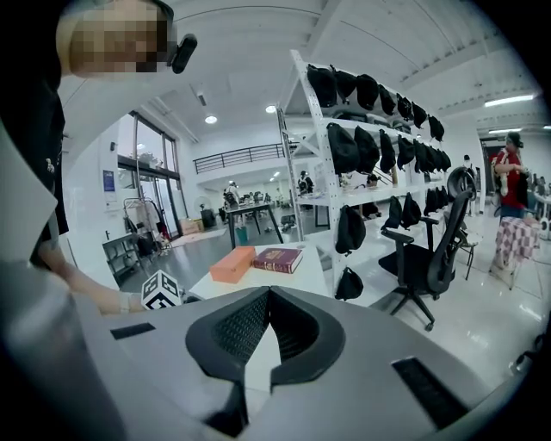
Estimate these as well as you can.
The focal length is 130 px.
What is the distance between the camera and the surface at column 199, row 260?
It's about 225.6cm away.
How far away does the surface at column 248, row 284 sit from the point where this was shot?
53.0cm, roughly.
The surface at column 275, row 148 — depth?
It's 553.2cm away.
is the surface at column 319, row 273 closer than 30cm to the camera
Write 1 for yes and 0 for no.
0
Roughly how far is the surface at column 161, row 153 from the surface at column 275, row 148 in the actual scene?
Just about 473.5cm.
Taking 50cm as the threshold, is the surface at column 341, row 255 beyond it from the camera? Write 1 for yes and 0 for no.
1
